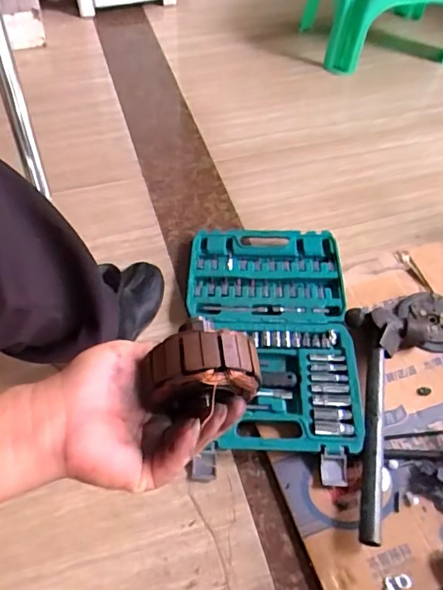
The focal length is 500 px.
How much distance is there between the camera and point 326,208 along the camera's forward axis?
1.001 meters

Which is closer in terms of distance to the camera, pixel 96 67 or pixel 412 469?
pixel 412 469

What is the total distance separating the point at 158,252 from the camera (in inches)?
36.28

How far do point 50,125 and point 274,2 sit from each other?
1.156 m

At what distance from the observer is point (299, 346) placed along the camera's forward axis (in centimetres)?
76.3

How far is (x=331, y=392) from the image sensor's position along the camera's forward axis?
719mm

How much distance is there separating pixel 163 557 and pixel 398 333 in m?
0.450

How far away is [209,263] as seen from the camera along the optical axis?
87.3 cm

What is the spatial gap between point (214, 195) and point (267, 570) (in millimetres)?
660

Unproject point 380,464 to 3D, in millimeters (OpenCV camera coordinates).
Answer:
(201, 214, 655)

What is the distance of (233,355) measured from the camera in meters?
0.321

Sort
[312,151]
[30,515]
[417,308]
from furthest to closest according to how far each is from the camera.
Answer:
[312,151]
[417,308]
[30,515]

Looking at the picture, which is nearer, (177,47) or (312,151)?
(312,151)

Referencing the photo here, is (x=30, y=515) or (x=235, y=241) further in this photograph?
(x=235, y=241)

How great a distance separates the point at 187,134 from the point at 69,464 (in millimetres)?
949

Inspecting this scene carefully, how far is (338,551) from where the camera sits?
62.8 centimetres

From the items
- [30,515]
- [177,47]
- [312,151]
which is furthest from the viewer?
[177,47]

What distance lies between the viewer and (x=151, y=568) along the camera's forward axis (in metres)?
0.621

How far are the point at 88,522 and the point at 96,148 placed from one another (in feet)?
2.530

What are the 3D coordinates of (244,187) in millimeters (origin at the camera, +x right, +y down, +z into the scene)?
(49, -225, 1037)

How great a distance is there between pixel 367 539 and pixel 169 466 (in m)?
0.404

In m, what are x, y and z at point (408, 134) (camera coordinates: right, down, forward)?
(0.437, -0.376, 1.170)

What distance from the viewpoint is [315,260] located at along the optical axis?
2.888 ft
